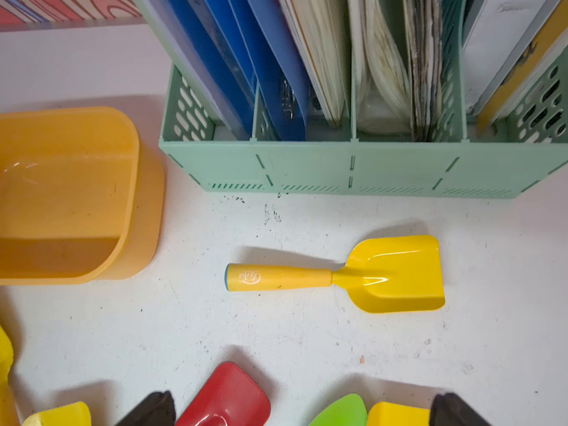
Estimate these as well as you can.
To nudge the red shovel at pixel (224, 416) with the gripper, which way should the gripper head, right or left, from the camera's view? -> left
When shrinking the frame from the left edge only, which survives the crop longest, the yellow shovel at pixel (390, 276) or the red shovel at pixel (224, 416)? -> the yellow shovel
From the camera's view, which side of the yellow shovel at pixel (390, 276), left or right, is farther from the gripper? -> right
